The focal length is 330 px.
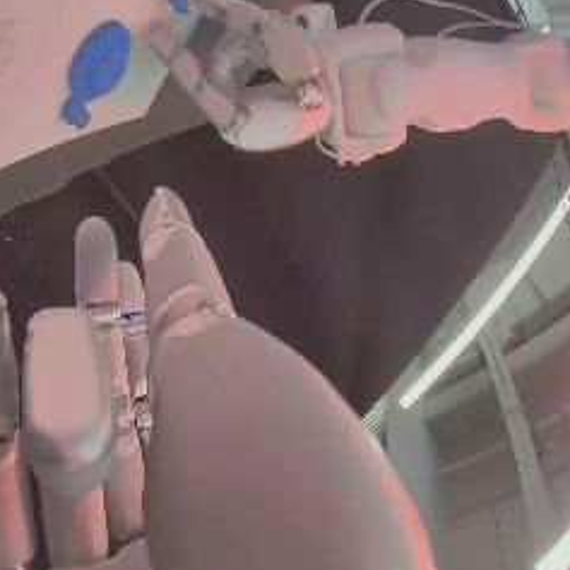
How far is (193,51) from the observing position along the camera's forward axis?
1.270ft

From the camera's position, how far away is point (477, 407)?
2.515 metres

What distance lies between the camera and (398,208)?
1.068 meters

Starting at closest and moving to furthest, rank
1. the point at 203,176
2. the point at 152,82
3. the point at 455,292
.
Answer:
the point at 152,82 → the point at 203,176 → the point at 455,292

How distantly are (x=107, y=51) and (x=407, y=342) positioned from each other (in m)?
1.253

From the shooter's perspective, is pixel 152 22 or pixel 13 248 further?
pixel 13 248

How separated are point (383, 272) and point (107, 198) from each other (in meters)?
0.924

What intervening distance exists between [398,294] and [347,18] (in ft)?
2.515

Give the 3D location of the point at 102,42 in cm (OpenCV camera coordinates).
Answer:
(-12.9, -15.4, 19.7)

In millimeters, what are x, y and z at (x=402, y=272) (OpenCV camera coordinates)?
(422, -40, 1145)

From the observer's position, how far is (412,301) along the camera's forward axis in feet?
3.903

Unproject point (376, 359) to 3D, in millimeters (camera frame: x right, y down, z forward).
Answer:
(363, 225, 1251)

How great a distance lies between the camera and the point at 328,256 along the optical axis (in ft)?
3.523

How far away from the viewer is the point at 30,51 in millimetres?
148

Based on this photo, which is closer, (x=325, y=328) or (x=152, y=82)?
(x=152, y=82)

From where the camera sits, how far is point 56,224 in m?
0.698

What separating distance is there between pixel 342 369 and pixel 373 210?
0.479 m

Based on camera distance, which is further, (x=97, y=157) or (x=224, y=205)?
(x=224, y=205)

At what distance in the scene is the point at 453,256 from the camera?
1.159 meters

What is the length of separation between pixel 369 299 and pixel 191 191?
0.674 m

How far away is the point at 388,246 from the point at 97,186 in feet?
3.088

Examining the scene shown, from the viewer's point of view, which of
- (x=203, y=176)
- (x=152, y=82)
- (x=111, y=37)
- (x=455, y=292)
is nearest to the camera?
(x=111, y=37)

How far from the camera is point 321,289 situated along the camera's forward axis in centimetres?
109.7
